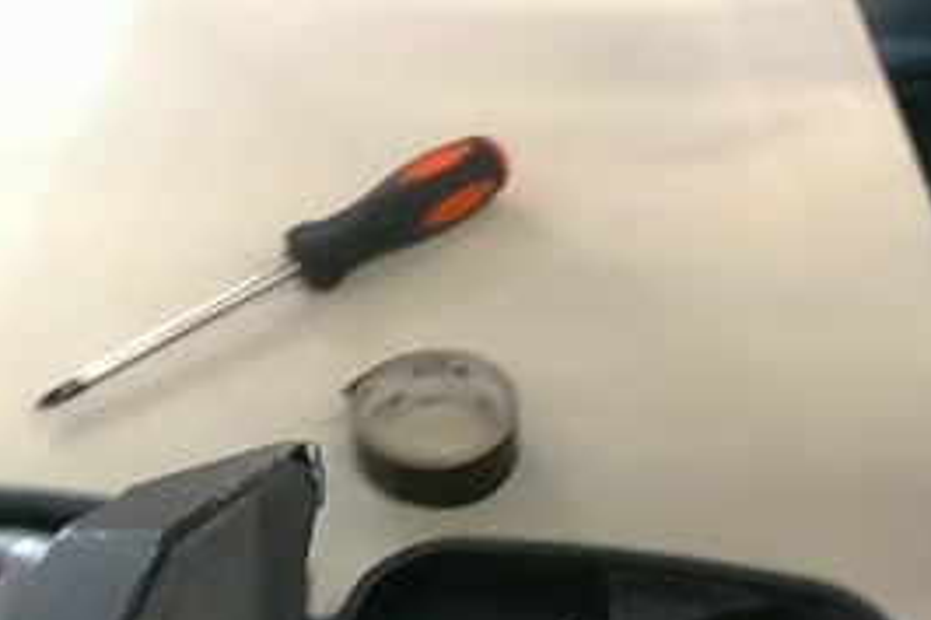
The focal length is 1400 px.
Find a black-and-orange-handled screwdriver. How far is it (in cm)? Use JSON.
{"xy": [442, 187], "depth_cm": 45.1}
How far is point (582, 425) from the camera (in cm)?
40.2
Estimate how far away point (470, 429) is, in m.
0.39
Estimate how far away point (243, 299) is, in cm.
42.2
